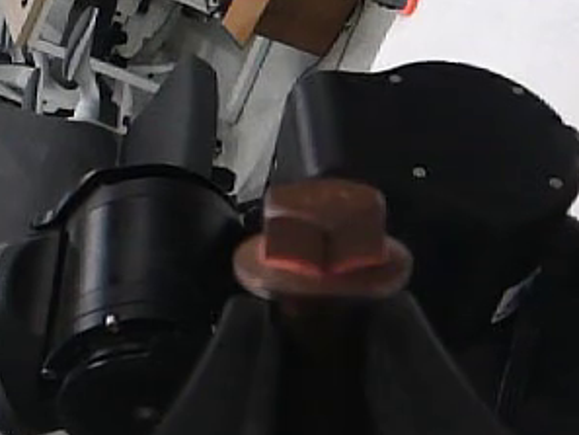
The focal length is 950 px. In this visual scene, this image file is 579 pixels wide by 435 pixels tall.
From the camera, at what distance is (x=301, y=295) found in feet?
0.336

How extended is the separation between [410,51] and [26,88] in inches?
99.62

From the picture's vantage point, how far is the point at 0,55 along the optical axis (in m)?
4.095

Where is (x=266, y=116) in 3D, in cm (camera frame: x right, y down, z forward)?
(-7.4, -31.5, 297.7)

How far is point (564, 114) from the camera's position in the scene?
520mm

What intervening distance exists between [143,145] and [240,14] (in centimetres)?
47.6

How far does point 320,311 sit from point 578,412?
0.139 m

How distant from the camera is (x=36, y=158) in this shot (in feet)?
7.997

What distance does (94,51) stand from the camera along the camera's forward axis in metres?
3.193

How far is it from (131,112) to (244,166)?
52.3cm

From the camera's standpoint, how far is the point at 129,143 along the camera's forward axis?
8.390 feet

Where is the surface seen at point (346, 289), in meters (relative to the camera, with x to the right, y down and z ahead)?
(0.006, 0.007, 0.102)

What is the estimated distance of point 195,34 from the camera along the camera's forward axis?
3701mm

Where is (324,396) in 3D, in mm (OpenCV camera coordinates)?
(4, 19, 106)

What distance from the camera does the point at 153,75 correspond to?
135.52 inches

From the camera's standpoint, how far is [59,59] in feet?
9.930
